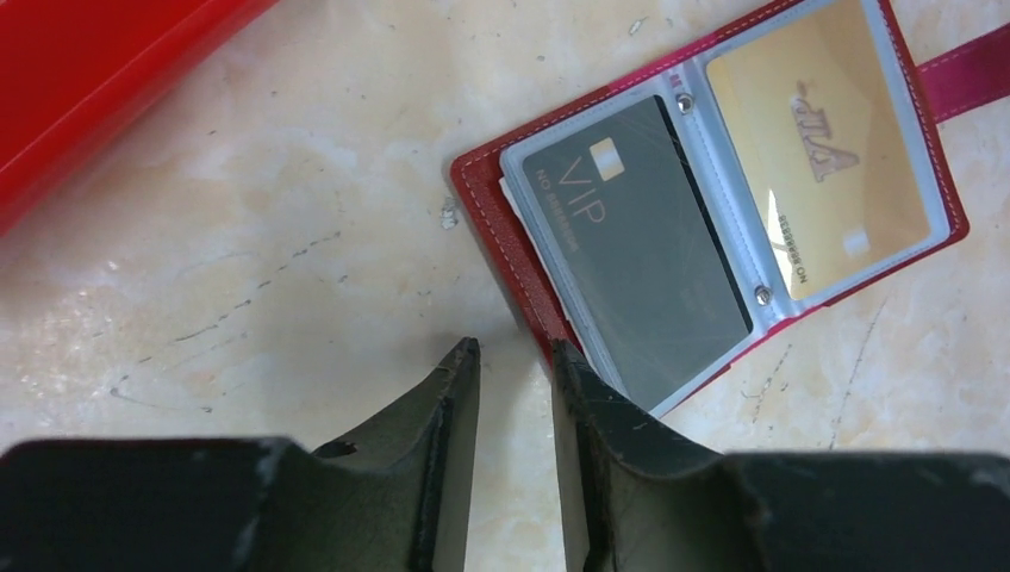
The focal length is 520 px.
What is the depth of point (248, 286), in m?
0.134
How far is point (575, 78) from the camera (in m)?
0.159
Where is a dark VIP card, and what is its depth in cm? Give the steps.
Location: (611, 181)
Edge pixels: (588, 127), (702, 371)
Apparent size = sqrt((702 - 588)^2 + (371 - 127)^2) = 269 px
True size: about 8.6 cm
Distance from the camera = focal length * true size / apparent size = 520 * 8.6 / 269 = 16.6 cm
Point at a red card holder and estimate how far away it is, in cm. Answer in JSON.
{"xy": [937, 100], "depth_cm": 18.0}
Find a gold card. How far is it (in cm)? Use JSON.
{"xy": [797, 82], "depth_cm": 16.6}
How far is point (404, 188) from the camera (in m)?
0.145
